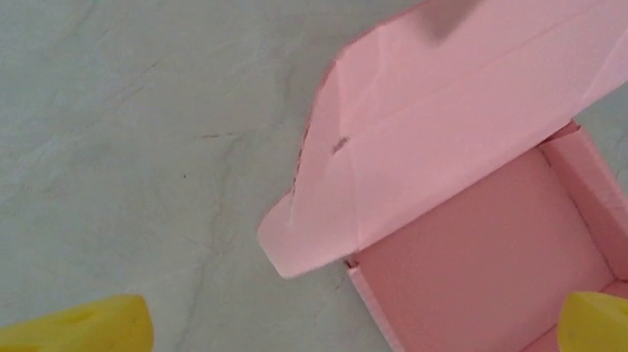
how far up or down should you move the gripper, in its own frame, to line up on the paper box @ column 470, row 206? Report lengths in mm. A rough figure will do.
Down 81 millimeters

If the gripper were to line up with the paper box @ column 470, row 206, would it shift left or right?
Right

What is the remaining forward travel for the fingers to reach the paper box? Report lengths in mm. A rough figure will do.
166 millimeters

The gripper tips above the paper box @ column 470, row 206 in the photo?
No

